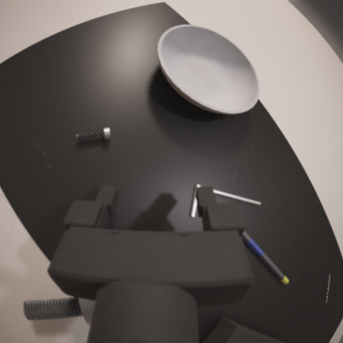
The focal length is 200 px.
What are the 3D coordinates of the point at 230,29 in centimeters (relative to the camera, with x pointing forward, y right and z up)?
(25.3, 9.2, 22.1)

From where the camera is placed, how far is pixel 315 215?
229 millimetres

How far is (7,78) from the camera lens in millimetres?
135

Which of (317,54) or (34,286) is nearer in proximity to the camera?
(34,286)

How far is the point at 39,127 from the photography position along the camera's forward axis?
140mm

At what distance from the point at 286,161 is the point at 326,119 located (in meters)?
0.187

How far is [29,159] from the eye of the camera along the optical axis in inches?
5.24

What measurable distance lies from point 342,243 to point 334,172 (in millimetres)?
128

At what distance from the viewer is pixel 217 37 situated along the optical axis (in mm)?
198

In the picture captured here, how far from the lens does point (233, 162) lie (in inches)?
7.66

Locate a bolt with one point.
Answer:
(96, 134)

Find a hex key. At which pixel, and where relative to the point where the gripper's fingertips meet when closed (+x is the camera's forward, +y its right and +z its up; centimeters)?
(221, 194), offset (3.8, 5.6, -0.7)

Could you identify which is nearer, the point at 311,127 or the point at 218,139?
the point at 218,139

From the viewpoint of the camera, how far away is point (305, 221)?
21.8 centimetres

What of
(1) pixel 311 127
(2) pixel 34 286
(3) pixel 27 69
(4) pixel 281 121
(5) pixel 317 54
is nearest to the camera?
(2) pixel 34 286

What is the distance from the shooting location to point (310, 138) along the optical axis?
0.259 m

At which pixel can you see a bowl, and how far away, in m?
(208, 69), 0.207 m

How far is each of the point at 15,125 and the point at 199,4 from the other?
0.313m

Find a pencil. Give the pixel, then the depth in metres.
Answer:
(264,257), 0.178 metres

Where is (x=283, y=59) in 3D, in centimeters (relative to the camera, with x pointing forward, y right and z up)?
(28.7, 20.2, 20.1)

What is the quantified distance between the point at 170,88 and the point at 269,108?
5.43 inches
